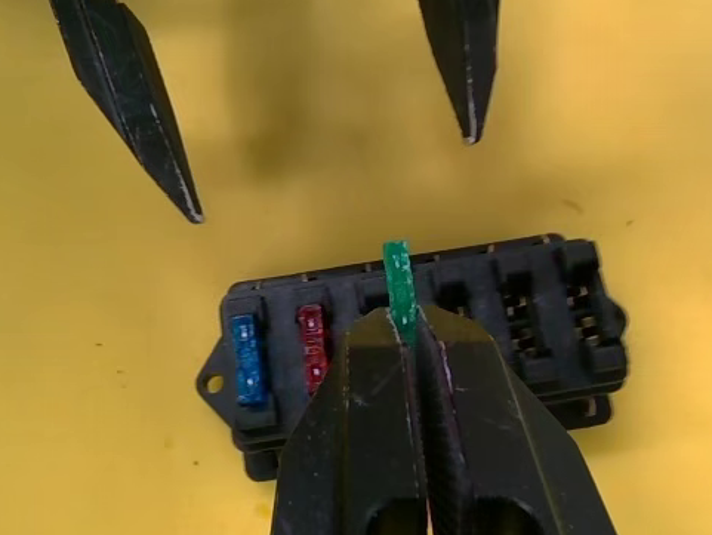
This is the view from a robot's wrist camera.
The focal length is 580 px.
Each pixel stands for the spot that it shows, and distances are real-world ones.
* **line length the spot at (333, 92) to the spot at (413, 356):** 12.7 cm
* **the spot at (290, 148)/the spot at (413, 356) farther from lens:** the spot at (290, 148)
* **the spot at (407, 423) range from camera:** 6.5 cm
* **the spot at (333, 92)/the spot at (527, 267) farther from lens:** the spot at (333, 92)
